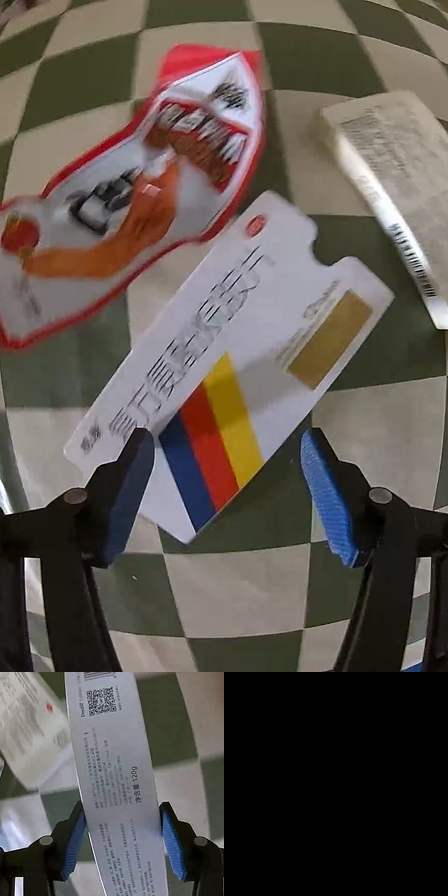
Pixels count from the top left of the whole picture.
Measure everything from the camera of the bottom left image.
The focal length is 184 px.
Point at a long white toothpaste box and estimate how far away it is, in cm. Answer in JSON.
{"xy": [112, 750], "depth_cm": 10.3}
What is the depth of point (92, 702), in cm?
10.3
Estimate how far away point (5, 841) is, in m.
0.168
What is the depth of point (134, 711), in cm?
10.4
